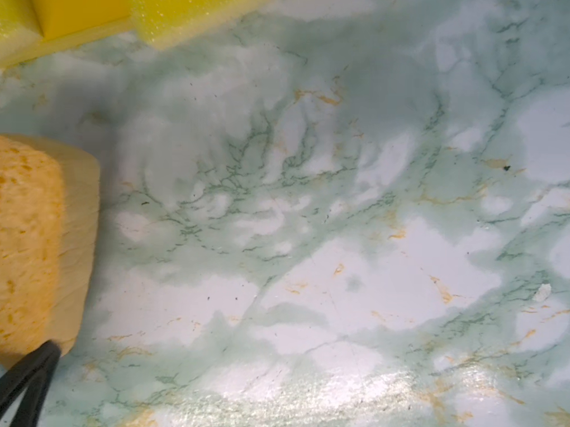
the spot at pixel <525, 145> camera depth (millimeters):
202
the spot at pixel <226, 400> depth from viewpoint (millimeters):
232
depth of the spot at pixel <4, 59> (millimeters):
236
the spot at pixel <248, 206> depth value (millimeters):
226
